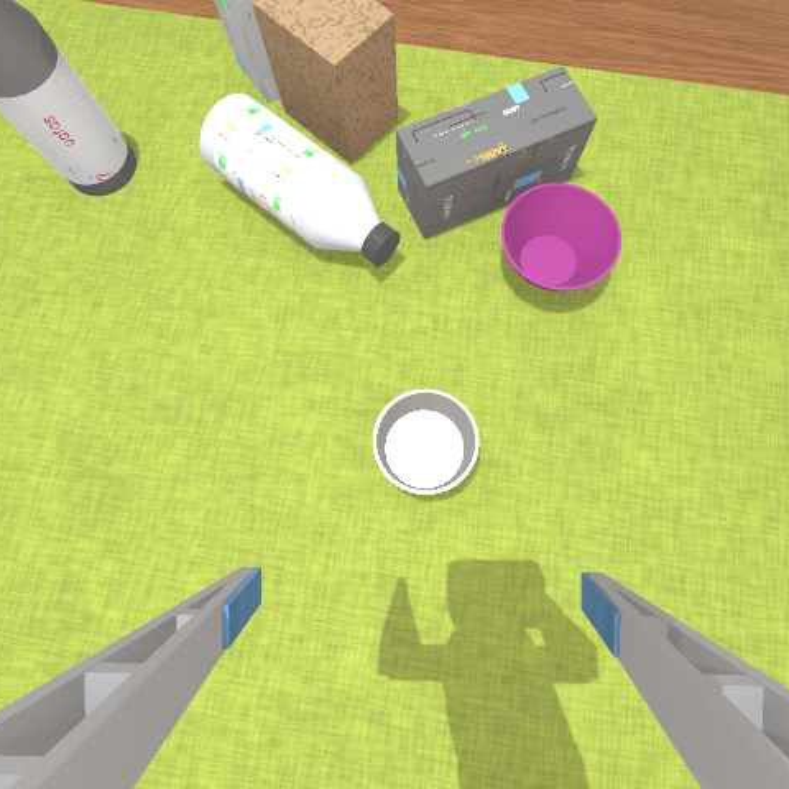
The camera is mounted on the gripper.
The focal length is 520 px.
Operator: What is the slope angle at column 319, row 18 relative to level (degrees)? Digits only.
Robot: 0
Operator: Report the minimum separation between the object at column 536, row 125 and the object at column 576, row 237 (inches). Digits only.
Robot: 0.6
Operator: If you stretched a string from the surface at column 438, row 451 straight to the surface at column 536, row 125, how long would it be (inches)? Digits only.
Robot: 9.5
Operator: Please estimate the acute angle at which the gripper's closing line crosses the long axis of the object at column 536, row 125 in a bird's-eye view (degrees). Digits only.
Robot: 26
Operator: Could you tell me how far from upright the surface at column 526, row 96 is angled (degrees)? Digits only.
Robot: 90
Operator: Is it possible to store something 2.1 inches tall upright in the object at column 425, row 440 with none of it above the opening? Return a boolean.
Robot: false
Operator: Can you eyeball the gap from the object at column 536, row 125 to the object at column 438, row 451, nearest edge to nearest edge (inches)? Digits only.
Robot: 5.3
